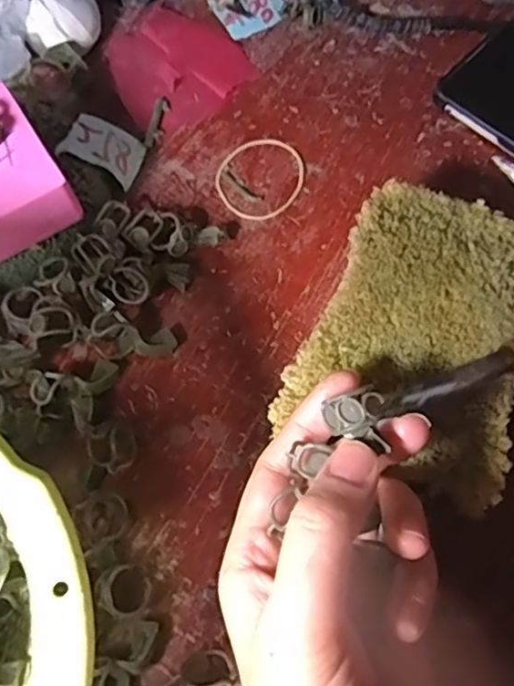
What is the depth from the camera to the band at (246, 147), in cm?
32.9
